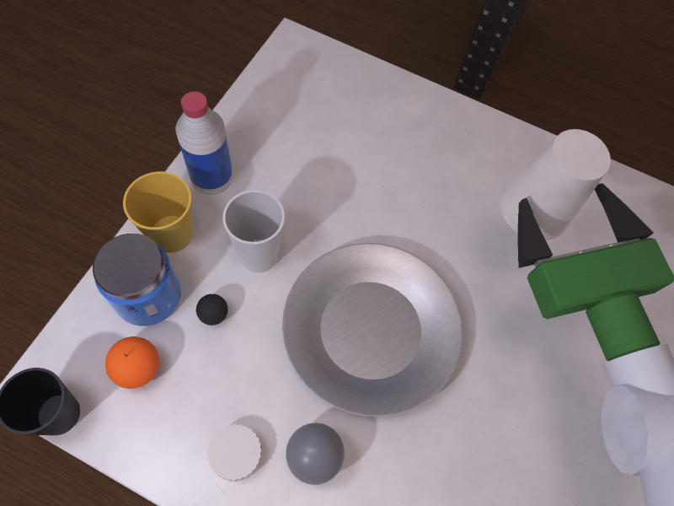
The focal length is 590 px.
depth excess of the spot at pixel (350, 223) over the cap located at (234, 453) (cm): 16.0
true distance the plate located at (372, 329) to the cup located at (558, 181) (cm): 30.6
direct distance the cap located at (234, 453)–the ball located at (315, 454) (cm): 10.2
depth reading for the plate located at (372, 329) (cm): 76.7
far object the cup located at (558, 181) vs the spot at pixel (77, 447): spot at pixel (77, 447)
the spot at pixel (453, 33) / the spot at pixel (350, 223) distance (cm): 127.4
distance from camera to the ball located at (315, 454) (cm): 63.8
farther one between the spot at pixel (188, 194) and the spot at pixel (167, 123): spot at pixel (167, 123)
